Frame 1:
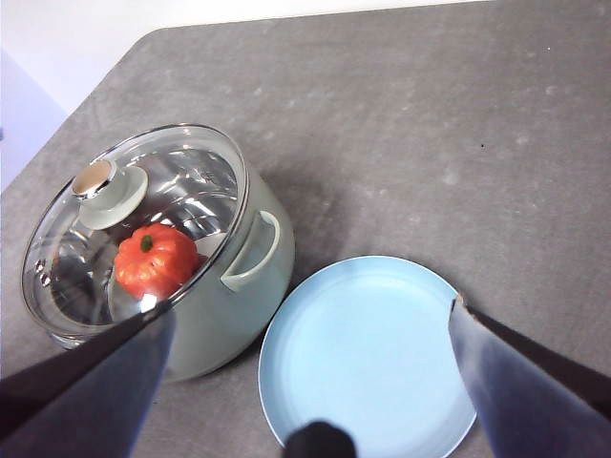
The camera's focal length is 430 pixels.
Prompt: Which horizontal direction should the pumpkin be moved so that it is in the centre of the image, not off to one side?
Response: right

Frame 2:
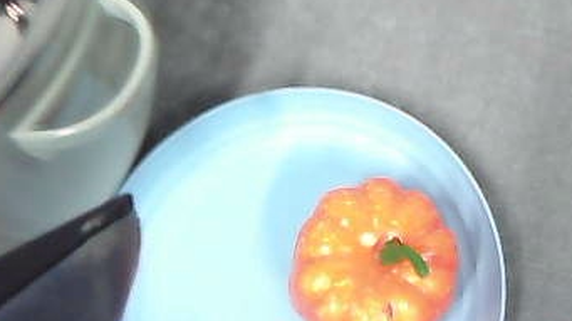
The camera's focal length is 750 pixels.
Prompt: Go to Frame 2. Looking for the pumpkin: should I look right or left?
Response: right

